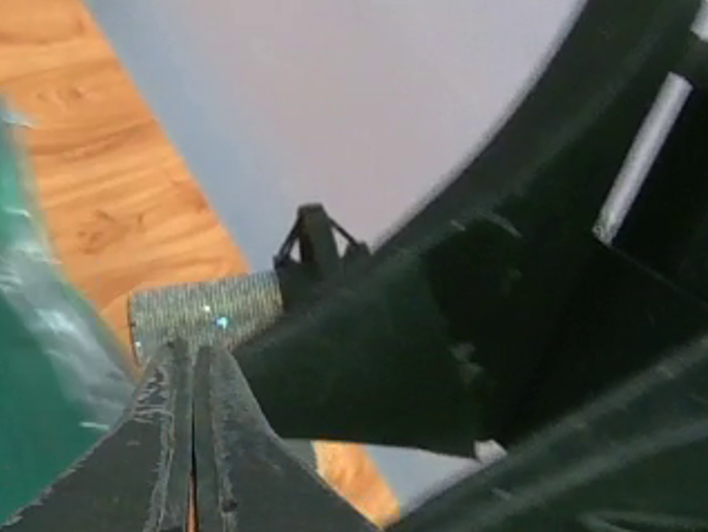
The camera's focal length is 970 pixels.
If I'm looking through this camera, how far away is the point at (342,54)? 33.6 inches
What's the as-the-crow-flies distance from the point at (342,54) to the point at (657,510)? 29.4 inches
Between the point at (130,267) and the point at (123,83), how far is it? 8.2 inches
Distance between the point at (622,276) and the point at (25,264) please 4.7 inches
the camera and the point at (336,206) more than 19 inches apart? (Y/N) Y
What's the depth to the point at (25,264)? 5.4 inches
